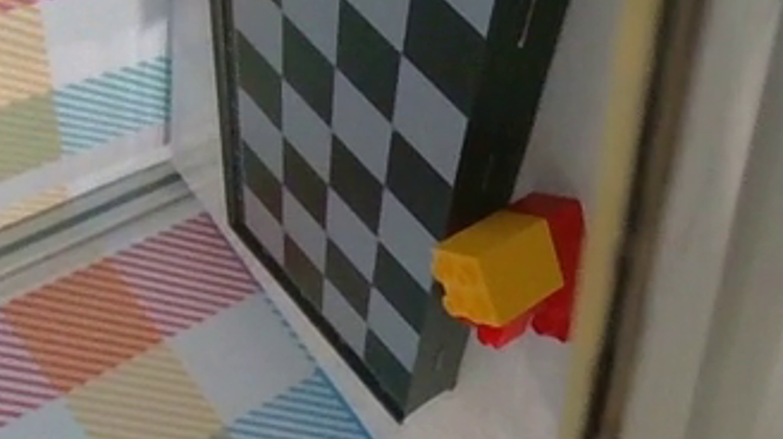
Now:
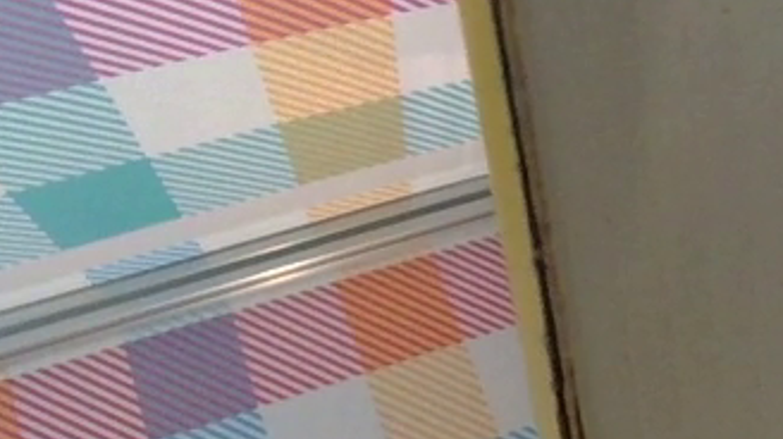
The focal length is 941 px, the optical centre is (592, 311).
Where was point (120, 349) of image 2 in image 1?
out of view
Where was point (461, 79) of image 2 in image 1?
[121, 67]
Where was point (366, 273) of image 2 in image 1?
[34, 291]
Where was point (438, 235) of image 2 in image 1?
[108, 237]
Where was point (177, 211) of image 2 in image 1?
out of view
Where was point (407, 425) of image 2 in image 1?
out of view
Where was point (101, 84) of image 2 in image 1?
out of view
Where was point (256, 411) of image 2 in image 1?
out of view
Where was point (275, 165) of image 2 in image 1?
out of view
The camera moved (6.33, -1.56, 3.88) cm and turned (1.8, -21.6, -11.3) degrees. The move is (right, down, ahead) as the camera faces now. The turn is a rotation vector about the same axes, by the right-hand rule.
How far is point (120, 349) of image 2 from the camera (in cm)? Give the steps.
In image 1: out of view, so can't triangulate
Depth ≈ 75.8 cm
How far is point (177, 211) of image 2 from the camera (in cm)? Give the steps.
In image 1: out of view, so can't triangulate
Depth ≈ 69.7 cm
